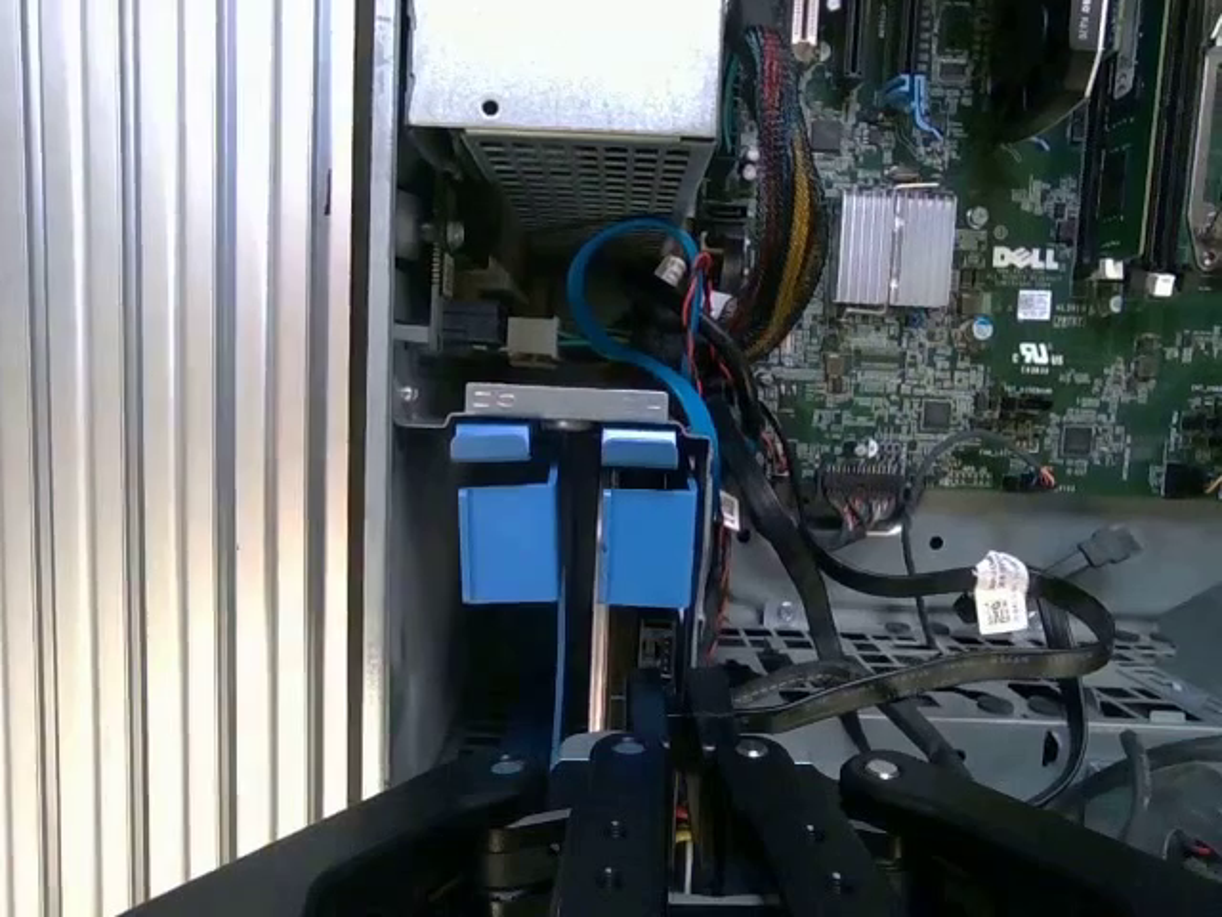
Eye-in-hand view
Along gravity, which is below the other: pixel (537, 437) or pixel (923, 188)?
pixel (923, 188)
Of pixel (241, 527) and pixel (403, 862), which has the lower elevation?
pixel (241, 527)
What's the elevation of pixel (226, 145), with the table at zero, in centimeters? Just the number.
0.0
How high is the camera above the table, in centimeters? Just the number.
31.5
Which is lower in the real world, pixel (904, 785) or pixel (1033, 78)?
pixel (1033, 78)
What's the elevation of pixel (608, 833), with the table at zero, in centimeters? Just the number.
23.0
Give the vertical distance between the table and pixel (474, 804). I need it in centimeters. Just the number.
22.3
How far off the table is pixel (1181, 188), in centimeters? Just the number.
2.1
